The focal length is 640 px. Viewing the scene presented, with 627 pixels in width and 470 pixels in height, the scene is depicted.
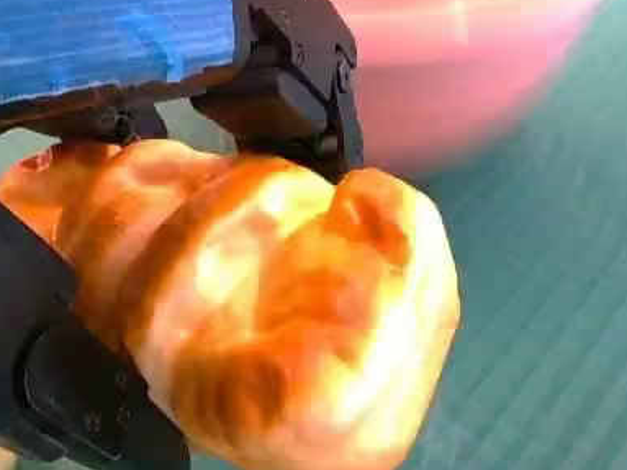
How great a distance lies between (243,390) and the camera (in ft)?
0.298

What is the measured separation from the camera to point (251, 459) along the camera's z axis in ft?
0.304

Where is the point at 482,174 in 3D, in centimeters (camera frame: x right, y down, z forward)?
(7.1, -2.6, 28.4)

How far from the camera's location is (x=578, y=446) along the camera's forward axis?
7.79 inches

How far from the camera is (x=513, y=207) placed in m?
0.269

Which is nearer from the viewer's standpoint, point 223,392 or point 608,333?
point 223,392

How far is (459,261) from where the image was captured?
251 millimetres

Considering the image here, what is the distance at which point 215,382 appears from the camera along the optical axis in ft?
0.307

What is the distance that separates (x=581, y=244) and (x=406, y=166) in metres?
0.070

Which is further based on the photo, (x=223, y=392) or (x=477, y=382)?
(x=477, y=382)

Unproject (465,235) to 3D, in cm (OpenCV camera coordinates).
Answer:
(5.8, -0.1, 25.9)

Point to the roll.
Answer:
(266,303)

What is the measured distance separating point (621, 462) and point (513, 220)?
0.322 ft

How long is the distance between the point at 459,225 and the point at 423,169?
2.6 centimetres

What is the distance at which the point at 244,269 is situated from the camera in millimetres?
102

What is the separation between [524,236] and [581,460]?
8.8cm

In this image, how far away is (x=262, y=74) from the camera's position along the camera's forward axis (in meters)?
0.102
